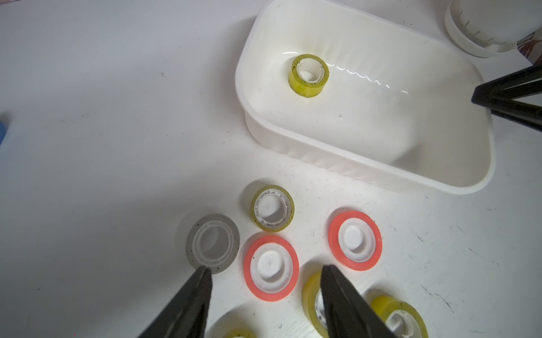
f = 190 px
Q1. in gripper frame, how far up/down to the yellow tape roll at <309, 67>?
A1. up: 8.3 cm

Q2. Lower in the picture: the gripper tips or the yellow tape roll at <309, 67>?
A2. the gripper tips

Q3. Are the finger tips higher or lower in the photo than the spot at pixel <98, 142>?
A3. lower

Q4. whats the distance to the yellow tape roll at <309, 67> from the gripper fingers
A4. roughly 24.0 cm

